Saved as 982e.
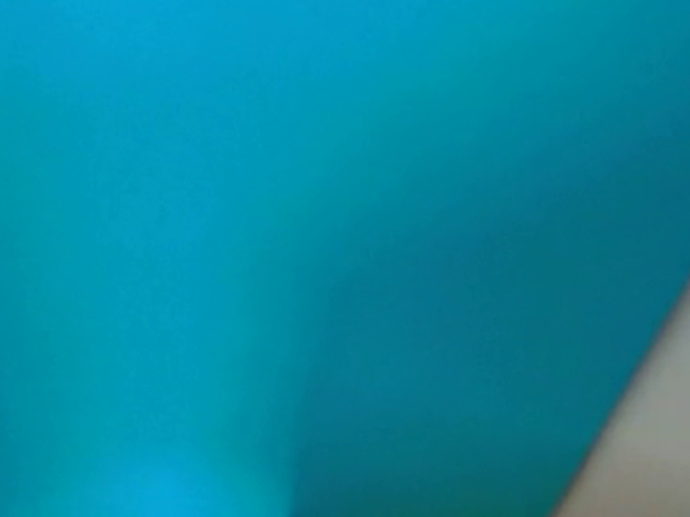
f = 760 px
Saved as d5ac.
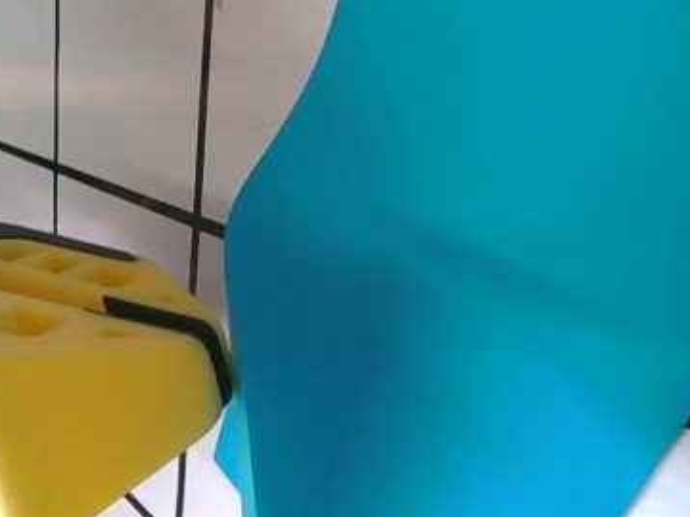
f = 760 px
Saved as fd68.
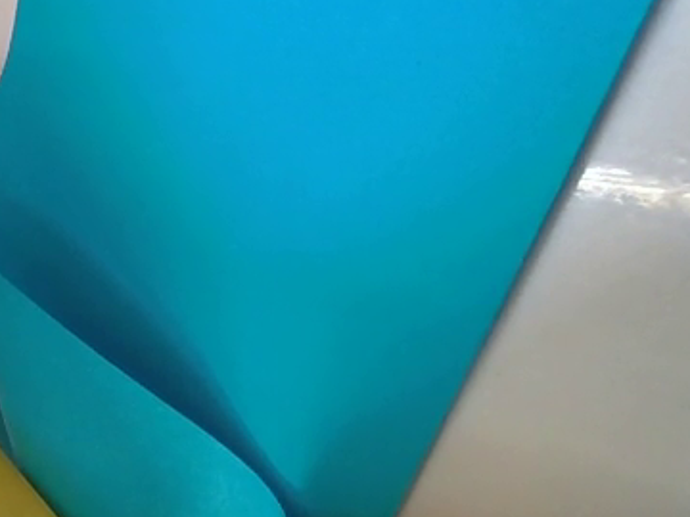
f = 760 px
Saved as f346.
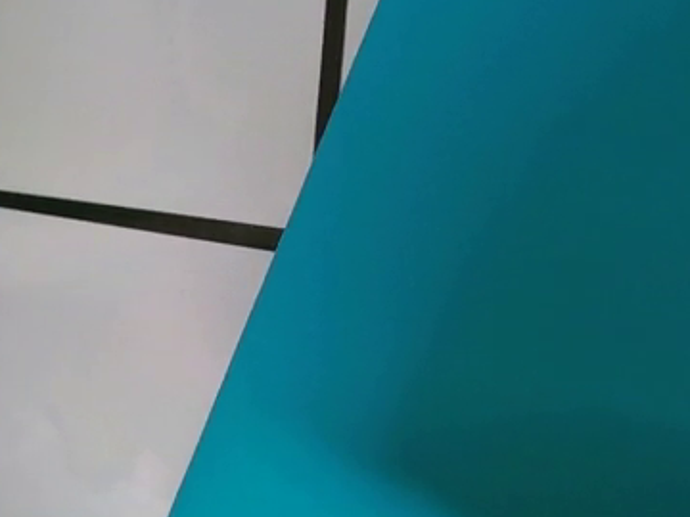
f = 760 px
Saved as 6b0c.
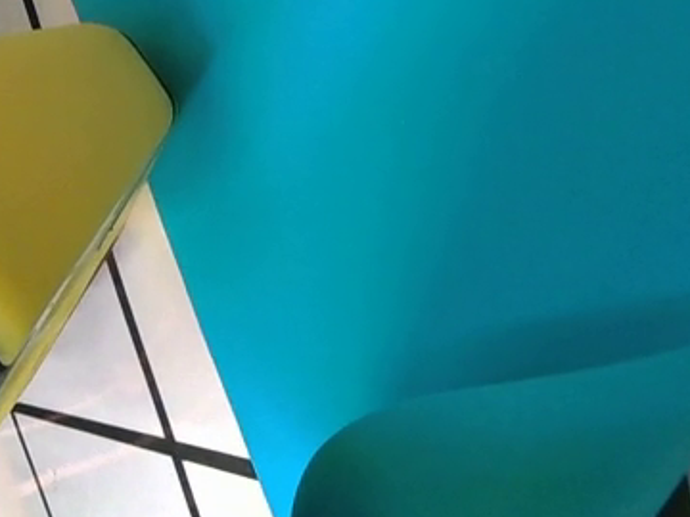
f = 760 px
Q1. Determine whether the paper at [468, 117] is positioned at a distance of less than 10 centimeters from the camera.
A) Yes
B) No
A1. A

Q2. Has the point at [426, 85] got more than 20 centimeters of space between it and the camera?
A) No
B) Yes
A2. A

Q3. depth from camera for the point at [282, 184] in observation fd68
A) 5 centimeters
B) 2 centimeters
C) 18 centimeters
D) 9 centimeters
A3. D

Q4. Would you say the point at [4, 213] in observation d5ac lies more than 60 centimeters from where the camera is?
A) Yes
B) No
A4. B

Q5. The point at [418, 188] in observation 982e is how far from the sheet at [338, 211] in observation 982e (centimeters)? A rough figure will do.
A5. 1 centimeter

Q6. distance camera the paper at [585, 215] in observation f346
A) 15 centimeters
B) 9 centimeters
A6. B

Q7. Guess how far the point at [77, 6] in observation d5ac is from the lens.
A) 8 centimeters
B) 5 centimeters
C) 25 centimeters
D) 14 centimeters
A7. C

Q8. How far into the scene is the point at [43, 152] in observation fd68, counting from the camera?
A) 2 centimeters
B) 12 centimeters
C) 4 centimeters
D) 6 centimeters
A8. B

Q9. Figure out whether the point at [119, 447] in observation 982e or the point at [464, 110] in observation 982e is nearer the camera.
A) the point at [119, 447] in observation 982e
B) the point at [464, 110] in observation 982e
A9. B

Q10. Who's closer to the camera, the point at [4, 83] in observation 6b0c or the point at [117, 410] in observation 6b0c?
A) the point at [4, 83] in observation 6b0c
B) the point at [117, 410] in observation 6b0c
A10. A

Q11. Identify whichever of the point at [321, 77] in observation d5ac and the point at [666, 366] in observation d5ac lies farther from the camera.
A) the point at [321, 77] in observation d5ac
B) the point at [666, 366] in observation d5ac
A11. A

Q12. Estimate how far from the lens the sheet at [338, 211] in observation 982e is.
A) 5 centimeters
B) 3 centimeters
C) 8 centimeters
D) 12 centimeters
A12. C

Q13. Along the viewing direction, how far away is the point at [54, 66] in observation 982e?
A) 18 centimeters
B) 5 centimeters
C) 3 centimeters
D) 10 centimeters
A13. D

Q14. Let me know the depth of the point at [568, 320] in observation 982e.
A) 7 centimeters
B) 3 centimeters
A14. A

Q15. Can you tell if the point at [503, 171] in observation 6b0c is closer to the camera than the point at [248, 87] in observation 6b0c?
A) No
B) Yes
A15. B

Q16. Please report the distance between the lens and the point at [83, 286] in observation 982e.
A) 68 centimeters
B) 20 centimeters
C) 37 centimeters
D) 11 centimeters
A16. D

